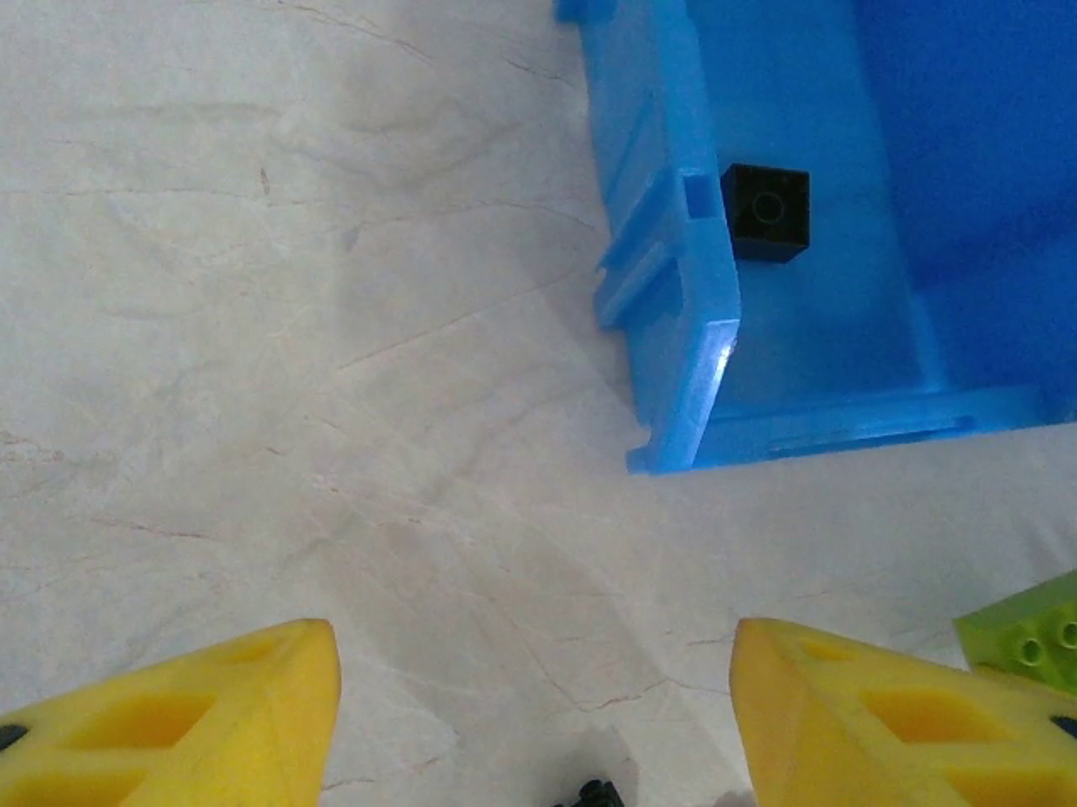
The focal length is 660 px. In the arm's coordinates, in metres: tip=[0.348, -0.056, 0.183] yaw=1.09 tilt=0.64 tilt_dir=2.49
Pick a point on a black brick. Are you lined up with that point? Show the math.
Black brick: at (766, 210)
Going straight down, the gripper lands at: (479, 572)
Error right in the picture ≈ 0.111 m
Error up in the picture ≈ 0.139 m
Picture right, in the arm's axes = (cos(yaw), sin(yaw)) = (cos(1.09), sin(1.09)) = (0.462, 0.887)
Picture up, in the arm's axes = (-sin(yaw), cos(yaw)) = (-0.887, 0.462)
Move = error right * picture right + error up * picture up = 0.111 * (0.462, 0.887) + 0.139 * (-0.887, 0.462) = (-0.072, 0.163) m
New position = tip + move = (0.348, -0.056) + (-0.072, 0.163) = (0.276, 0.107) m
Length of the move = sqrt((-0.072)^2 + 0.163^2) = 0.178 m
Lined up (within 0.02 m)? 0.178 >= 0.02, so no
